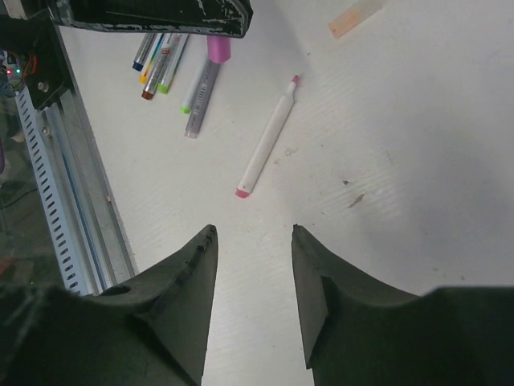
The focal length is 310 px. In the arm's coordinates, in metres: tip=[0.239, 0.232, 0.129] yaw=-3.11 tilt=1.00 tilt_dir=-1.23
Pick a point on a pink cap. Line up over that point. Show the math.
Pink cap: pixel (218, 44)
Where the gripper would land: (315, 223)
Offset right in the image: about -0.022 m
Offset up in the image: about 0.099 m
Image right, in the arm's axes = (cos(yaw), sin(yaw)) = (cos(-3.11), sin(-3.11)) = (-1.000, -0.032)
Image up, in the arm's axes = (-sin(yaw), cos(yaw)) = (0.032, -1.000)
Move = offset right * image right + offset up * image up = -0.022 * (-1.000, -0.032) + 0.099 * (0.032, -1.000) = (0.025, -0.098) m
New position = tip + move = (0.239, 0.232) + (0.025, -0.098) = (0.264, 0.134) m
Length of the move = sqrt(0.025^2 + (-0.098)^2) = 0.101 m
Lined up to begin with (within 0.02 m)? 0.101 >= 0.02, so no
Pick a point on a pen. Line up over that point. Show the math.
Pen: pixel (279, 117)
Where the gripper would land: (315, 223)
Offset right in the image: about -0.028 m
Offset up in the image: about 0.088 m
Image right, in the arm's axes = (cos(yaw), sin(yaw)) = (cos(-3.11), sin(-3.11)) = (-1.000, -0.032)
Image up, in the arm's axes = (-sin(yaw), cos(yaw)) = (0.032, -1.000)
Move = offset right * image right + offset up * image up = -0.028 * (-1.000, -0.032) + 0.088 * (0.032, -1.000) = (0.031, -0.087) m
New position = tip + move = (0.239, 0.232) + (0.031, -0.087) = (0.270, 0.145) m
Length of the move = sqrt(0.031^2 + (-0.087)^2) = 0.092 m
Lined up to begin with (within 0.02 m)? 0.092 >= 0.02, so no
